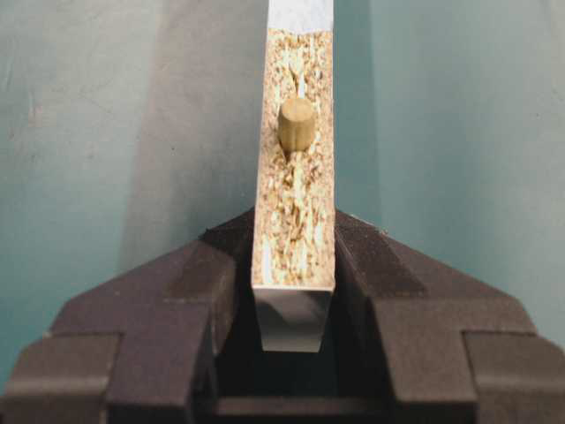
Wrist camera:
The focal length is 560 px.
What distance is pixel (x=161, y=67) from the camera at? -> 201 mm from the camera.
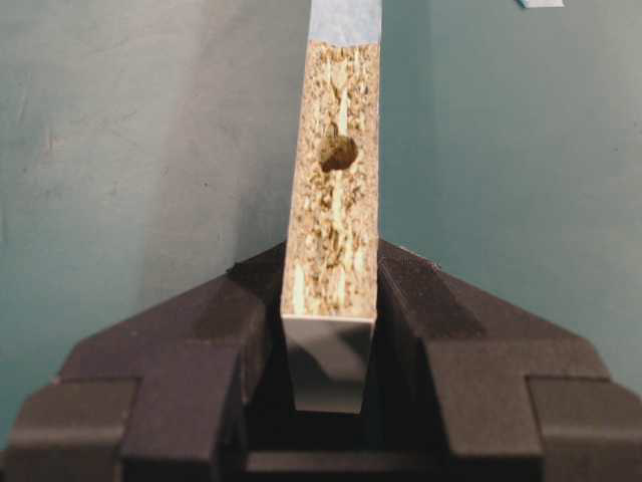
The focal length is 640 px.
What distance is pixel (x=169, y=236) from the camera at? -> 180 mm from the camera.
